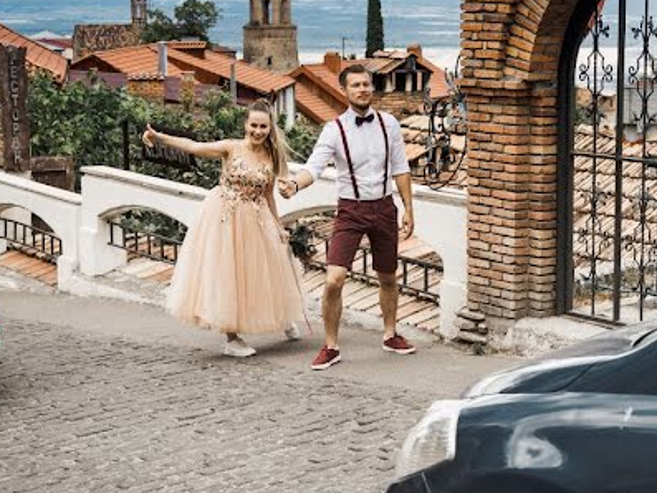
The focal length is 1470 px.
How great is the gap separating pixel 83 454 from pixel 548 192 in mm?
3902

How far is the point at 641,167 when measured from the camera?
9691mm

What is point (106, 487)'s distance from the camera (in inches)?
295

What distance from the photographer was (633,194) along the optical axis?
32.6 ft

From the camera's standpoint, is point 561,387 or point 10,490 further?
point 10,490

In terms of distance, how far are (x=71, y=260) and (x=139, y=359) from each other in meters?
5.60

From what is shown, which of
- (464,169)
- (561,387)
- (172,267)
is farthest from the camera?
(172,267)

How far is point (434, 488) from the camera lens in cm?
414

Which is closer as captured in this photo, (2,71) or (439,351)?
(439,351)

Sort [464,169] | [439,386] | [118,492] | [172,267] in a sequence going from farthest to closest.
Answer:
[172,267] → [464,169] → [439,386] → [118,492]

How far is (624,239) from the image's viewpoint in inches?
410

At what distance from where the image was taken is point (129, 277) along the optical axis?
1565 centimetres

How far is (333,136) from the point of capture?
32.8 feet

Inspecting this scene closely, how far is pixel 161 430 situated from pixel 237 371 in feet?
5.95

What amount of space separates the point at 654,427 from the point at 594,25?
22.3 ft

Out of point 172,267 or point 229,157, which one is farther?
point 172,267

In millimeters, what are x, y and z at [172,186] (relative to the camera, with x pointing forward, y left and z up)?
(13838, 1432, 561)

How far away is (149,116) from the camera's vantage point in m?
27.7

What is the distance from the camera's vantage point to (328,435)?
8.29m

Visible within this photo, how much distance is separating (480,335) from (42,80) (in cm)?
1859

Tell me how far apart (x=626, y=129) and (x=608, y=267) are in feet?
3.95

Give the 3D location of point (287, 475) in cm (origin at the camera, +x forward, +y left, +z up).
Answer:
(751, 21, -116)

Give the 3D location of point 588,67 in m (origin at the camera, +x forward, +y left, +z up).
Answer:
(9.97, -1.78, 1.23)
